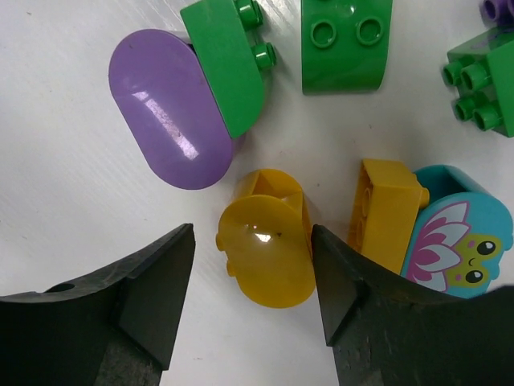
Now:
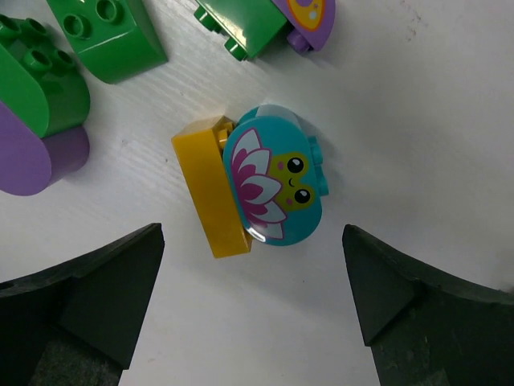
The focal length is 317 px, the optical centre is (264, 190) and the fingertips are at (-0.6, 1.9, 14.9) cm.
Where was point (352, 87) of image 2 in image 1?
out of view
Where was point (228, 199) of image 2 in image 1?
[400, 256]
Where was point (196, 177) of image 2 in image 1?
[380, 227]
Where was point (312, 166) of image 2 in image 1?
[501, 253]
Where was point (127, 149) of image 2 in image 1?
[281, 160]
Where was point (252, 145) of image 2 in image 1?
[456, 217]
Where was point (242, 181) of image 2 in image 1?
[424, 246]
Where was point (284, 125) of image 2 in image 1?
[499, 207]
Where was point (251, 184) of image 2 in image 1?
[431, 251]
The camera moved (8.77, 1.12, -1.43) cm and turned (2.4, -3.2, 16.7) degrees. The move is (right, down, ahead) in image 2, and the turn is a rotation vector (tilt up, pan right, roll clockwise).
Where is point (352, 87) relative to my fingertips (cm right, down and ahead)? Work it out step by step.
In image 1: out of view, so can't triangulate
Depth by eye ≈ 15.1 cm
Right of the camera = (x - centre x) * depth / focal length = (352 - 264) * 15.1 / 317 = 4.2 cm
Down from the camera = (y - centre y) * depth / focal length = (87 - 190) * 15.1 / 317 = -4.9 cm
From the fingertips = (right, down, depth) - fingertips = (4.2, -4.9, 15.1) - (-0.6, 1.9, 14.9) = (4.8, -6.8, 0.2) cm
Between the fingers? no
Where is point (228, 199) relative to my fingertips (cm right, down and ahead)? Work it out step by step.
In image 1: (400, 256)
Lens distortion: small
Without the rotation = (400, 256) rotated by (-2.4, 3.2, -16.7) degrees = (438, 226)
Shift in x = 438 - 228 = 210 px
Pixels from centre = 438 - 264 = 174 px
Depth = (focal length * move right - pixels from centre * move ahead) / shift = (317 * 8.77 - 174 * (-1.43)) / 210 = (2780.09 - (-248.82)) / 210 = 3028.91 / 210 = 14.4 cm
Right of the camera = (x - centre x) * depth / focal length = (228 - 264) * 14.4 / 317 = -1.6 cm
Down from the camera = (y - centre y) * depth / focal length = (199 - 190) * 14.4 / 317 = 0.4 cm
From the fingertips = (right, down, depth) - fingertips = (-1.6, 0.4, 14.4) - (-0.6, 1.9, 14.9) = (-1.0, -1.5, -0.5) cm
Between the fingers? maybe
